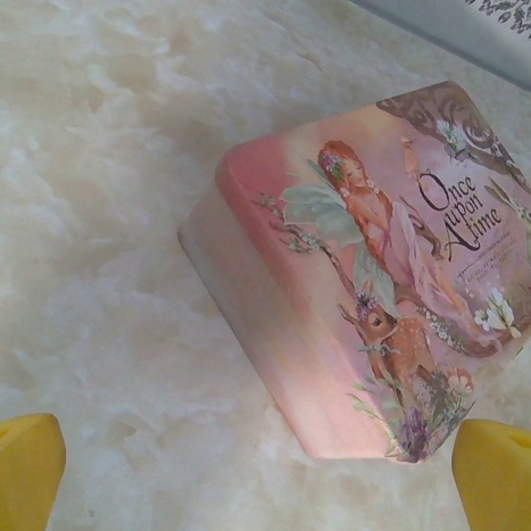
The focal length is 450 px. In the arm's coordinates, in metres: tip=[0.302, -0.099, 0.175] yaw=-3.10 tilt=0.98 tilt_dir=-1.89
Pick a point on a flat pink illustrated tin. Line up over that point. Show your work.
Flat pink illustrated tin: at (388, 273)
Spot straight below the gripper: (106, 464)
Error right in the picture ≈ 0.115 m
Error up in the picture ≈ 0.095 m
Picture right, in the arm's axes = (cos(yaw), sin(yaw)) = (cos(-3.10), sin(-3.10)) = (-0.999, -0.042)
Picture up, in the arm's axes = (-sin(yaw), cos(yaw)) = (0.042, -0.999)
Move = error right * picture right + error up * picture up = 0.115 * (-0.999, -0.042) + 0.095 * (0.042, -0.999) = (-0.111, -0.100) m
Target = tip + move = (0.302, -0.099) + (-0.111, -0.100) = (0.191, -0.199) m
Distance to move = sqrt((-0.111)^2 + (-0.100)^2) = 0.149 m
Lined up to begin with (within 0.02 m)? 0.149 >= 0.02, so no
